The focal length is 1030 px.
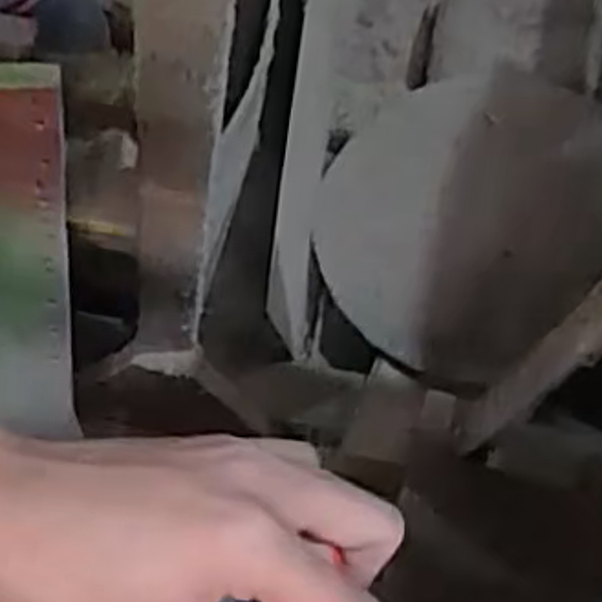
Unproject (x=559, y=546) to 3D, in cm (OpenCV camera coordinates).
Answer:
(16.2, 15.5, 65.3)

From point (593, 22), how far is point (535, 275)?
0.356 m

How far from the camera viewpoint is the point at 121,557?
0.271 meters

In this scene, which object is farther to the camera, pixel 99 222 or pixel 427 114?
pixel 427 114

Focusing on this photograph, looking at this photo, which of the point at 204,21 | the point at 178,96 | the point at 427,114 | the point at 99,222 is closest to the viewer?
the point at 204,21

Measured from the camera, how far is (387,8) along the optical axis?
124.9 cm

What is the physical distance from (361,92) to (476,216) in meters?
0.232

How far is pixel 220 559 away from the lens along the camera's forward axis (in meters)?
0.270

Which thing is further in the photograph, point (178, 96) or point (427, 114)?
point (427, 114)

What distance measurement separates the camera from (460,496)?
683 mm

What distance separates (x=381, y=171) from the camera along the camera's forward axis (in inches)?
41.05

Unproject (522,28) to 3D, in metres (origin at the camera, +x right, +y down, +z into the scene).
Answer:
(0.233, -0.288, 1.181)

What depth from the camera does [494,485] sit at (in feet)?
2.230

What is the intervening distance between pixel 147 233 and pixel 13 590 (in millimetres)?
381

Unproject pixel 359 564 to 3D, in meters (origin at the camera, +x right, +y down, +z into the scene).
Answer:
(0.018, 0.080, 0.309)

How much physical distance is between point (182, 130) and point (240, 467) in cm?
27.7

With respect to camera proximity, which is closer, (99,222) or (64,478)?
(64,478)

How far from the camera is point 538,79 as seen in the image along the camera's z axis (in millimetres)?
1150

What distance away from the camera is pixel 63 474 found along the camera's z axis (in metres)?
0.288

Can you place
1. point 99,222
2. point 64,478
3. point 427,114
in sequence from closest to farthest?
point 64,478, point 99,222, point 427,114

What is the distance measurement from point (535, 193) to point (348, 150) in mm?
204

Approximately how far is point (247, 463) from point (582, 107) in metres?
0.873

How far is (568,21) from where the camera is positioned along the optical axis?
116.9 centimetres
